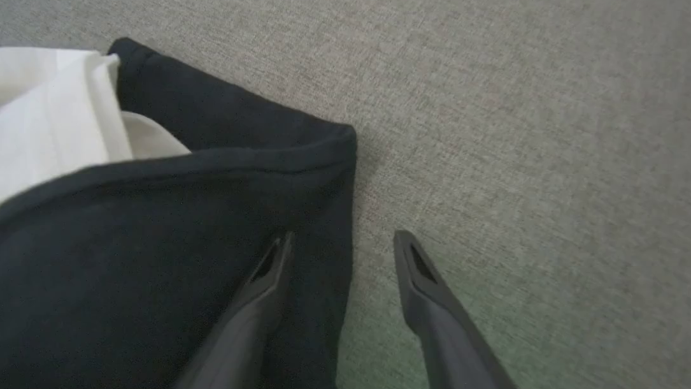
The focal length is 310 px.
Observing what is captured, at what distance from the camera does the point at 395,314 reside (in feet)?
0.387

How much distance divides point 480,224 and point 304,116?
0.086m

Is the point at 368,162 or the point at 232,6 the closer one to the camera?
the point at 368,162

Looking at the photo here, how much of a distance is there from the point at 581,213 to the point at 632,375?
0.202ft

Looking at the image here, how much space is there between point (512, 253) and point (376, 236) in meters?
0.053

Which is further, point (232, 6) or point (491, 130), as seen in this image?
point (232, 6)

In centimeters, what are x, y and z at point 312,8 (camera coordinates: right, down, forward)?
(-1.7, -9.5, 16.1)

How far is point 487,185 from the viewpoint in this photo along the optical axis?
5.14 inches

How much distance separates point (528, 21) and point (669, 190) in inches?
3.90

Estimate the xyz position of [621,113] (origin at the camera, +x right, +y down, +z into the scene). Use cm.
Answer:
(12.4, -3.6, 13.9)

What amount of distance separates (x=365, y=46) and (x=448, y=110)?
0.051 metres

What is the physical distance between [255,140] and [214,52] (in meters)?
0.059

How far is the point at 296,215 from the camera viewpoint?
0.115 m

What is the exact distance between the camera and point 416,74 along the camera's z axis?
5.79 inches

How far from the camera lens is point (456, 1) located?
0.525ft

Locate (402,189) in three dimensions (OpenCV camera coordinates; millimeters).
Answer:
(23, -2, 132)

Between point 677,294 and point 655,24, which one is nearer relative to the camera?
point 677,294

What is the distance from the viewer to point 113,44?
0.152m

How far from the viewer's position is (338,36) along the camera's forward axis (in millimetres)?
155

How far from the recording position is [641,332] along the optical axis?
0.114 metres

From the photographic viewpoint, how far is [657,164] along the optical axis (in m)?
0.132
